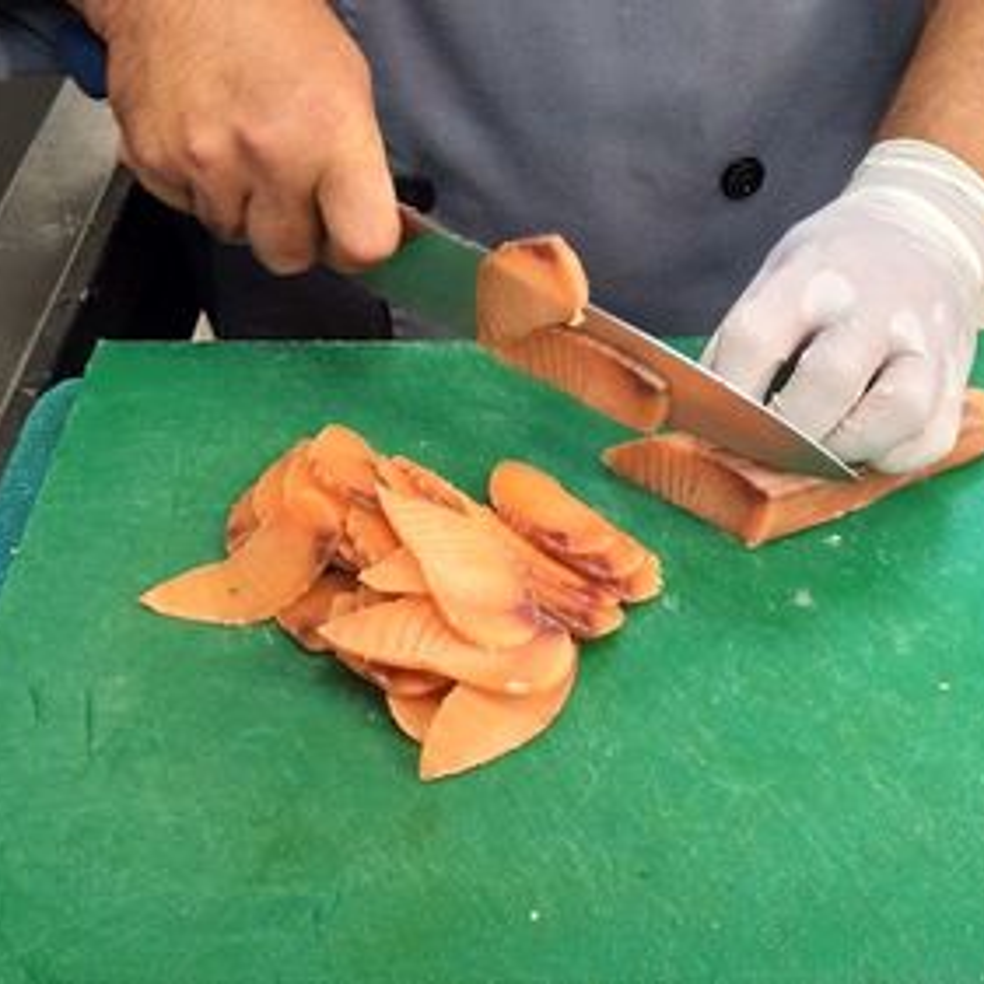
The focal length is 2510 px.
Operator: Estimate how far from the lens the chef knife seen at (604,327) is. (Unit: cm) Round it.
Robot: 93
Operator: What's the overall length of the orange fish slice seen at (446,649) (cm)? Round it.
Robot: 9
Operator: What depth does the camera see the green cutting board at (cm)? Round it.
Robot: 89
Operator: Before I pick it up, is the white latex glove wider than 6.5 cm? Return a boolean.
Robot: True
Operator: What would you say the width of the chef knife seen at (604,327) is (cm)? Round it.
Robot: 5
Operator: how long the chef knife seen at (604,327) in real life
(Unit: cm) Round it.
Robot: 34
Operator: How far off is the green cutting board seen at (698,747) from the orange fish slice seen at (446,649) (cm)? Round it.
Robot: 10
